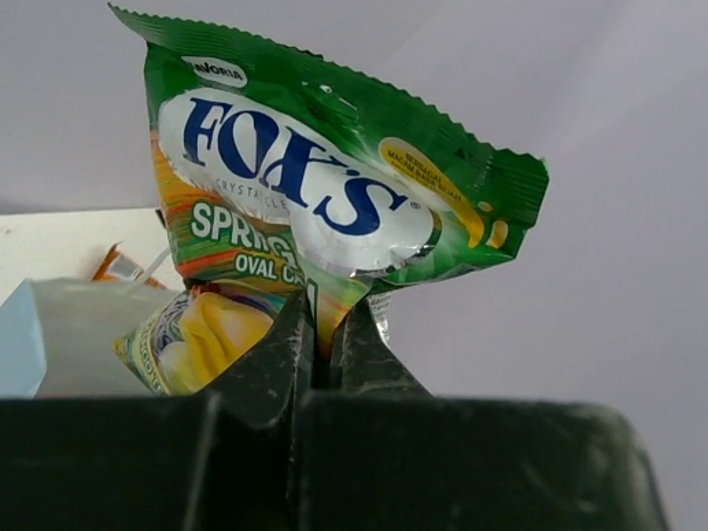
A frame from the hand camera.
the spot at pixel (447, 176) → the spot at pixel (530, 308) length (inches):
23.9
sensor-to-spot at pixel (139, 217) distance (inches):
29.1
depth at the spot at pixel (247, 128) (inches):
5.1
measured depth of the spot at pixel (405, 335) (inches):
30.6
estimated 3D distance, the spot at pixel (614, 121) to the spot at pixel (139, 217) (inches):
24.3
